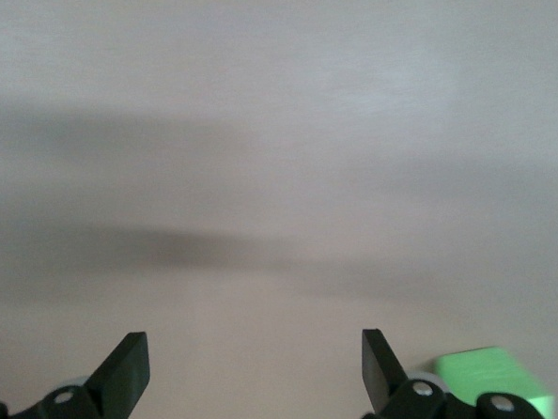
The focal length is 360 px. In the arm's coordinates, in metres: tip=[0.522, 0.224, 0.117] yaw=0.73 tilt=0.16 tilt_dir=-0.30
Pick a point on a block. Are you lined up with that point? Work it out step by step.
Block: pixel (475, 372)
Spot straight below the gripper: (251, 240)
Error right in the image ≈ 0.191 m
Error up in the image ≈ -0.124 m
Image right, in the arm's axes = (cos(yaw), sin(yaw)) = (cos(0.73), sin(0.73)) = (0.745, 0.667)
Image up, in the arm's axes = (-sin(yaw), cos(yaw)) = (-0.667, 0.745)
Move = error right × image right + error up × image up = 0.191 × (0.745, 0.667) + (-0.124) × (-0.667, 0.745) = (0.225, 0.035) m
Goal = tip + move = (0.522, 0.224) + (0.225, 0.035) = (0.747, 0.259) m
Length of the move = √(0.225² + 0.035²) = 0.228 m
Lined up (within 0.02 m)? 0.228 ≥ 0.02, so no
